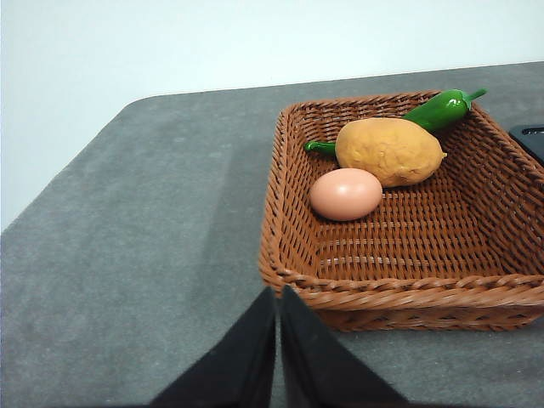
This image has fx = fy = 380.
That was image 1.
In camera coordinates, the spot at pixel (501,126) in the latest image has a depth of 481 millimeters.
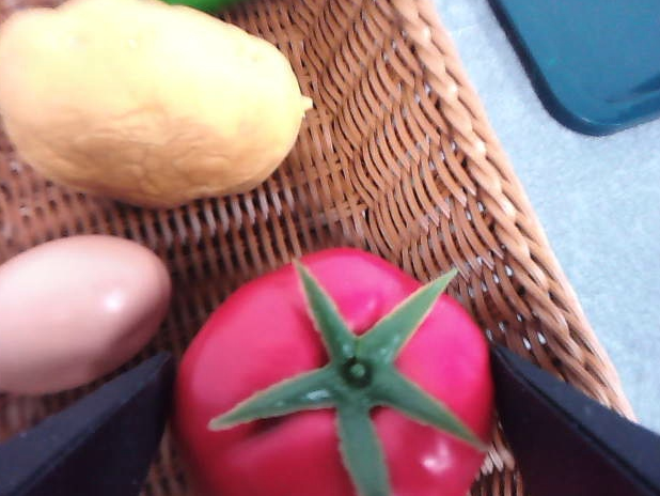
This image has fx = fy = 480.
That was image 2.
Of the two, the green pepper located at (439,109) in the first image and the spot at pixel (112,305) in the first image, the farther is the green pepper located at (439,109) in the first image.
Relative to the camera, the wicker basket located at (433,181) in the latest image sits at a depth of 158 millimeters.
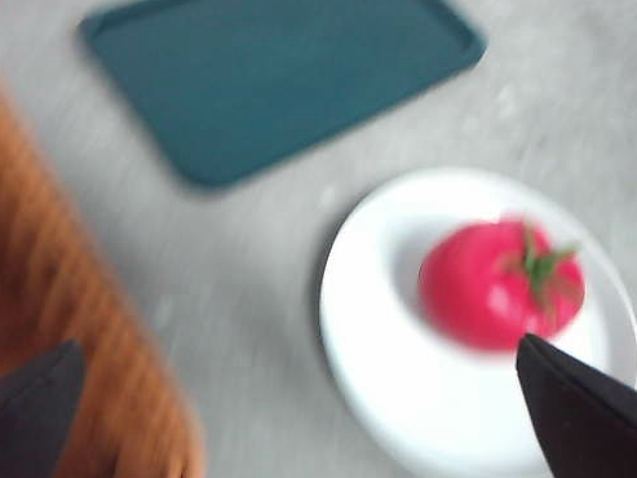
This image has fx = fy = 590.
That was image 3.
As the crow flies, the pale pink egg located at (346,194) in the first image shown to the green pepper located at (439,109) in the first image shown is 145 millimeters.
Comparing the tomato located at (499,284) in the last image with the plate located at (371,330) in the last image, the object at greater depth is the plate.
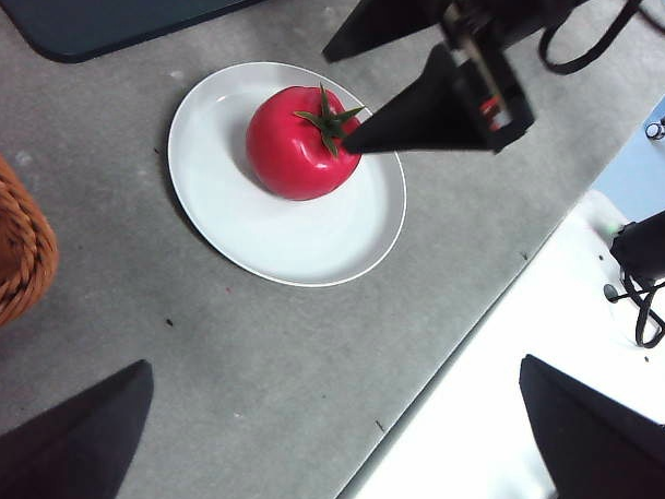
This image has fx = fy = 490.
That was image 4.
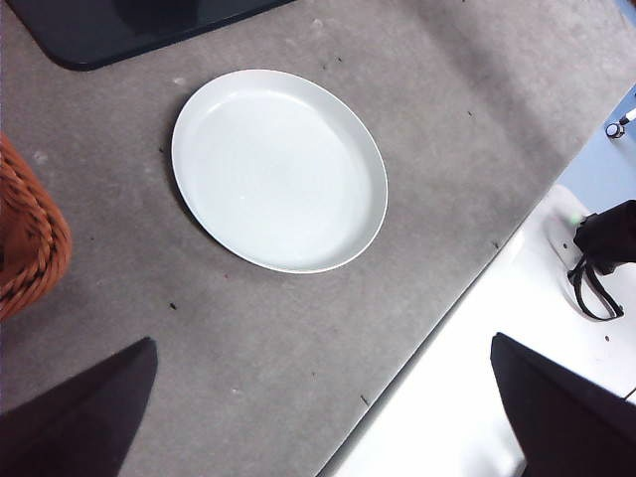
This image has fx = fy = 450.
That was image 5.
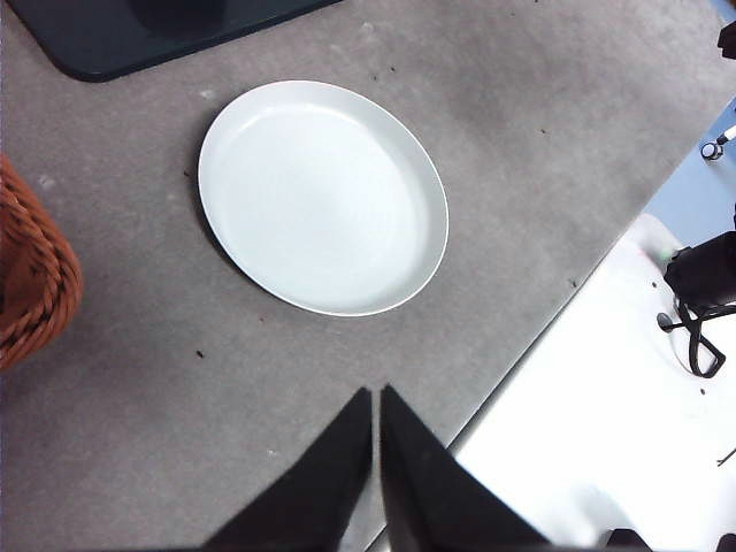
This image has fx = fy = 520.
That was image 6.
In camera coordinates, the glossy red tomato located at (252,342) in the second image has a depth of 106 millimeters.
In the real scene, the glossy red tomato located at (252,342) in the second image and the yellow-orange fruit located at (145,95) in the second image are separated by 80 millimeters, point to point.
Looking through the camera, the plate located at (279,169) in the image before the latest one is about 386 millimeters away.
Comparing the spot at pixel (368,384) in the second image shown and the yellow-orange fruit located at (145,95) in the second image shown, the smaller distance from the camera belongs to the spot at pixel (368,384) in the second image shown.
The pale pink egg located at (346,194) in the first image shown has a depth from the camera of 303 millimeters.
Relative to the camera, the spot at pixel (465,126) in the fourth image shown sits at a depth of 251 millimeters.
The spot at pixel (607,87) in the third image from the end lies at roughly 632 millimeters from the camera.
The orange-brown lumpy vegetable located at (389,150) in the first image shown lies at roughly 326 millimeters from the camera.
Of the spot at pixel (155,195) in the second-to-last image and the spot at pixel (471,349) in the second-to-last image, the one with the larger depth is the spot at pixel (471,349) in the second-to-last image.
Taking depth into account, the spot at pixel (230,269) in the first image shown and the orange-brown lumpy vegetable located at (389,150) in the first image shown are 164 millimeters apart.
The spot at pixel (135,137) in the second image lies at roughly 140 millimeters from the camera.
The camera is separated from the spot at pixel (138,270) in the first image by 313 millimeters.
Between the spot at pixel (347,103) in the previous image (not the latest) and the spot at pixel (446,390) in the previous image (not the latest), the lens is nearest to the spot at pixel (446,390) in the previous image (not the latest).
